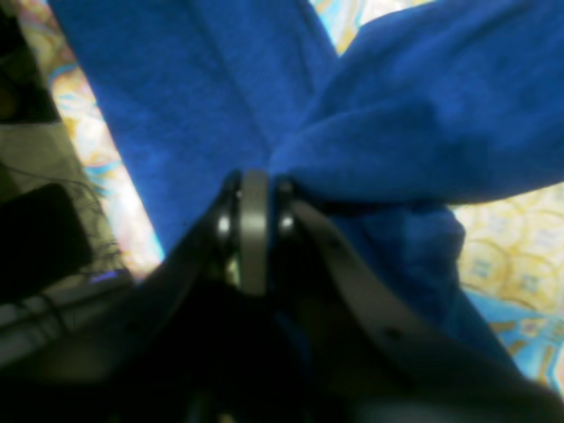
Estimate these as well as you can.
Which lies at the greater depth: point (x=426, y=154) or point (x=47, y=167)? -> Point (x=47, y=167)
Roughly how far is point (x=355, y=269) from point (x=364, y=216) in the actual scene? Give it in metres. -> About 0.102 metres
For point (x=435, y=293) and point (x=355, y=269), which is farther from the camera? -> Point (x=435, y=293)
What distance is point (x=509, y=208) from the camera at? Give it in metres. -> About 0.202 metres
